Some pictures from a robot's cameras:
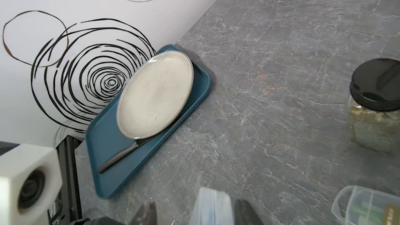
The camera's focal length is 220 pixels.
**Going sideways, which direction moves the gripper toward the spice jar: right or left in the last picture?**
Right.

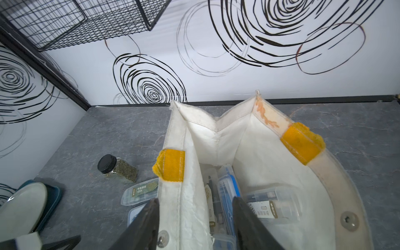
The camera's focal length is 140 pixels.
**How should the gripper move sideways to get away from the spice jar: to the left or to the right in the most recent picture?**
Right.

